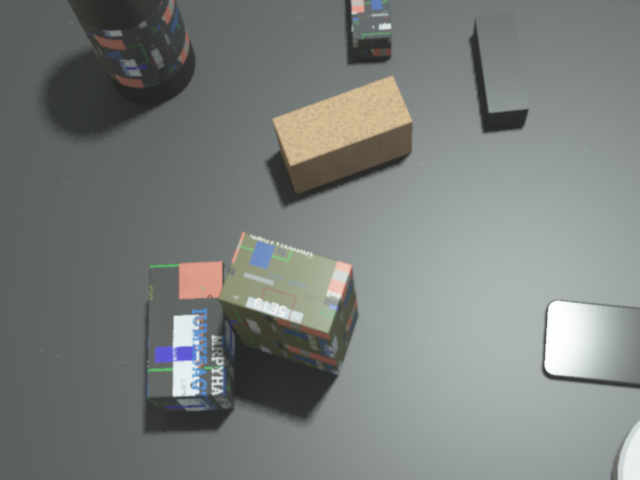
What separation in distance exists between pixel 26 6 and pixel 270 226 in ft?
1.152

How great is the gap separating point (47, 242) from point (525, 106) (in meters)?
0.470

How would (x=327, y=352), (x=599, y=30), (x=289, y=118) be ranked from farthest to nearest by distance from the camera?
(x=599, y=30)
(x=289, y=118)
(x=327, y=352)

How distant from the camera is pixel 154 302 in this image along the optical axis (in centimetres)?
102.8

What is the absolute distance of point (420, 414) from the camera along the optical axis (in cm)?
105.8

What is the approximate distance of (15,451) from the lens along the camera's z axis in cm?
107.1

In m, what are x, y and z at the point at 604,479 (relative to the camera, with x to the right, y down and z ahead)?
(0.248, 0.209, 1.030)

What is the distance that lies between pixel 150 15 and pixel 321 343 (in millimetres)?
320

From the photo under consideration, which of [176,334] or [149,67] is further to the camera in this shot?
[149,67]

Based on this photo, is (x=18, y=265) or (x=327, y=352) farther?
(x=18, y=265)

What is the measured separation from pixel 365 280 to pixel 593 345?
214mm

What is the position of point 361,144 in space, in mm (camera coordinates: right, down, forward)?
(38, -86, 1070)

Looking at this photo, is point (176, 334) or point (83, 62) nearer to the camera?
point (176, 334)

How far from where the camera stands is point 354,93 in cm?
107.5

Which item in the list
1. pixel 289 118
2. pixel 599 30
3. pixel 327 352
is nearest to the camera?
pixel 327 352

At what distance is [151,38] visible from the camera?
1051 mm

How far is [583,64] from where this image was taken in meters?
1.151

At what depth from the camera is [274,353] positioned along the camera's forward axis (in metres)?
1.076

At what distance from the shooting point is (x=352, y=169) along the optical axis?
1.120m

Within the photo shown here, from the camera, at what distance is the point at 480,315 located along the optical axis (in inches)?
42.58

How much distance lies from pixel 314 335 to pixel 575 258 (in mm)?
291

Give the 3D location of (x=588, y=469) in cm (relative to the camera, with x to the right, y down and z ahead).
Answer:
(23.5, 20.1, 103.4)

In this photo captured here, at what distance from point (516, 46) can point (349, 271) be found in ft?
1.069
